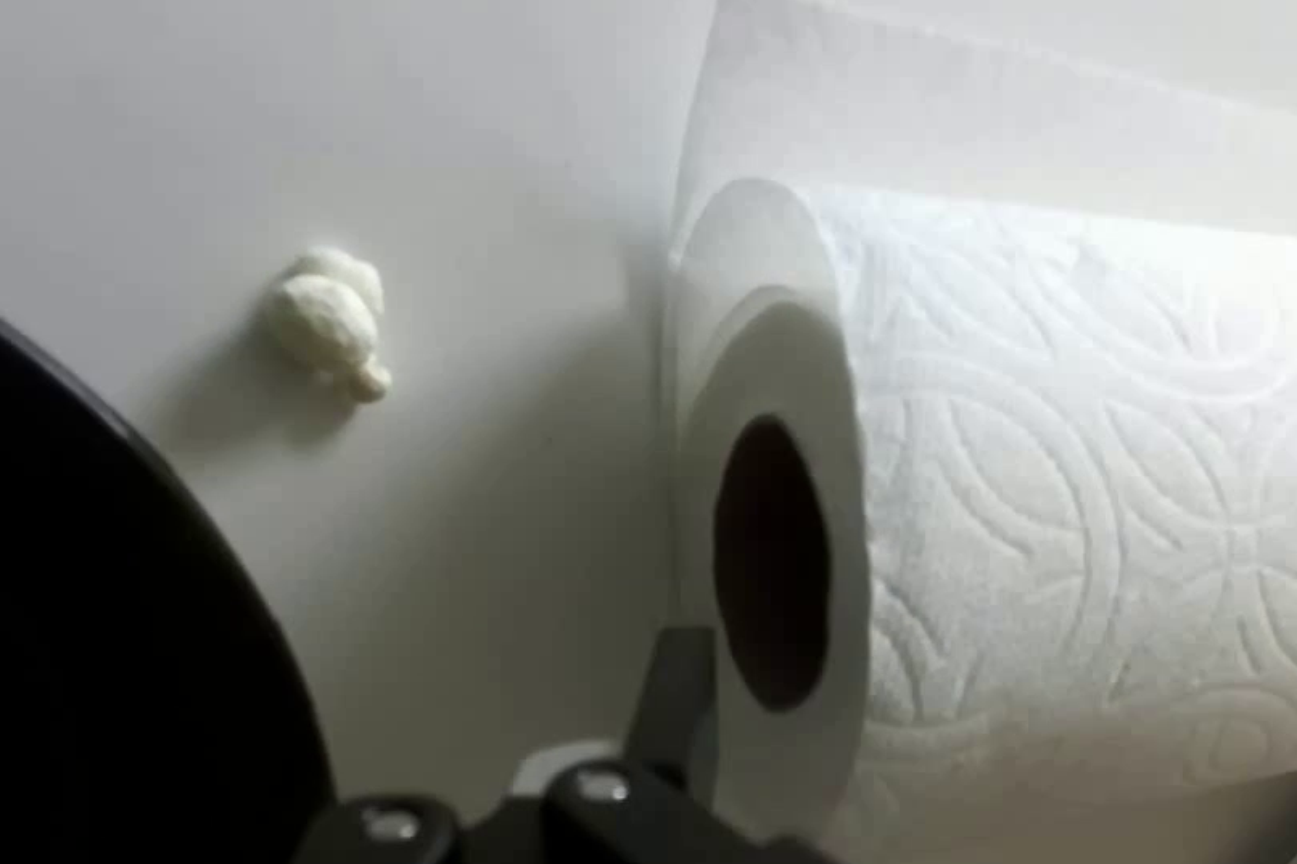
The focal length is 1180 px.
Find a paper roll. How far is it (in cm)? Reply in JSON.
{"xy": [1099, 457], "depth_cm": 17.0}
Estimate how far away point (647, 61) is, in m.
0.21
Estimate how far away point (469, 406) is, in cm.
20.0
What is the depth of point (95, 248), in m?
0.17
